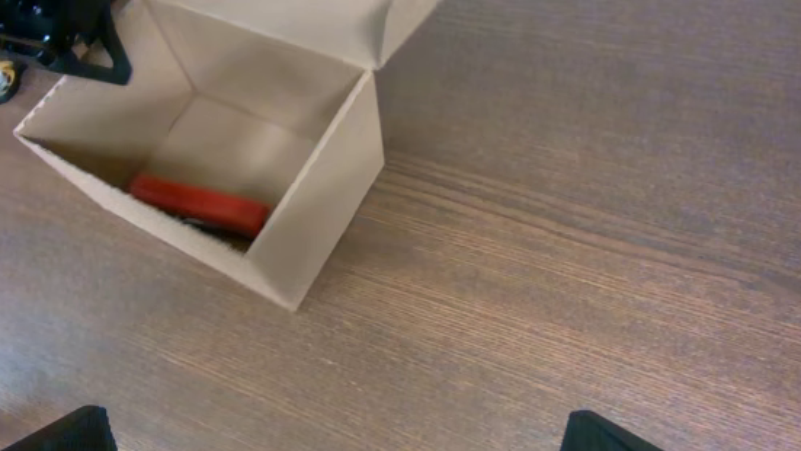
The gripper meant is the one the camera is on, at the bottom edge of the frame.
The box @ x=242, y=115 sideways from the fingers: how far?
Left 8.6 cm.
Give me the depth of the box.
40.5 cm.
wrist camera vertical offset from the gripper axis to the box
Up 1.4 cm.
